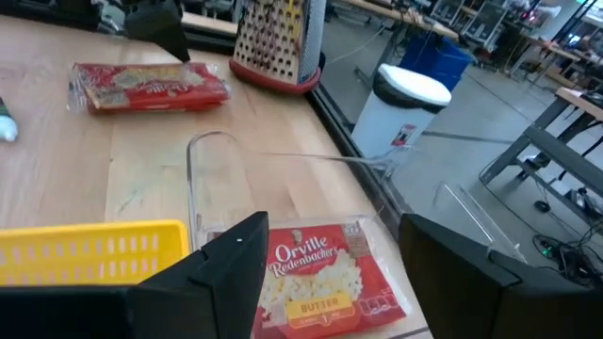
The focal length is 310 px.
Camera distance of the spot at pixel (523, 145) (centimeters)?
220.6 centimeters.
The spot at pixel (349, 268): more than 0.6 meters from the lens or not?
No.
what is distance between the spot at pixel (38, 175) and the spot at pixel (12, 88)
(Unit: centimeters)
14.6 centimeters.
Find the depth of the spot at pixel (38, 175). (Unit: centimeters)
27.2 centimeters.
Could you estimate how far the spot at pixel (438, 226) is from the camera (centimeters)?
9.1 centimeters.
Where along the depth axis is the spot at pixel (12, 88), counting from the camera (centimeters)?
33.9 centimeters.
